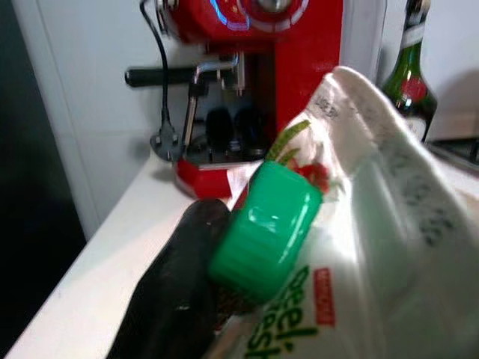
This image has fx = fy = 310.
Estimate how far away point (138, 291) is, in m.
0.06
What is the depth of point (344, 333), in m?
0.07
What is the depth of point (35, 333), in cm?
20.8
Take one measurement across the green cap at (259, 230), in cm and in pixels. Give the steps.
Actual size ≈ 1.7 cm
Edge pixels: (233, 217), (299, 250)
Apparent size = sqrt((299 - 233)^2 + (250 - 217)^2) = 74 px
